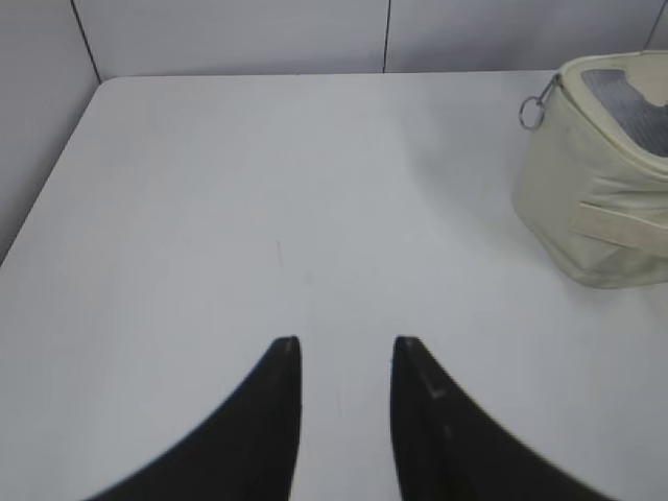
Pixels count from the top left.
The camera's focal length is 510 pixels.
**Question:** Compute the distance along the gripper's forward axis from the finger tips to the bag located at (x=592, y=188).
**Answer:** 29.7 cm.

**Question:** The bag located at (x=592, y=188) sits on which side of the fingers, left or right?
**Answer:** Right.

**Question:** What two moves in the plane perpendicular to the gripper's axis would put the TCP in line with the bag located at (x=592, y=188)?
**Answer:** Right by 20.1 cm / down by 4.1 cm.

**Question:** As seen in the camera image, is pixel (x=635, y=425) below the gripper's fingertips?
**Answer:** Yes.

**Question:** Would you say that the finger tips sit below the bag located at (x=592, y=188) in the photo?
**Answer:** Yes.

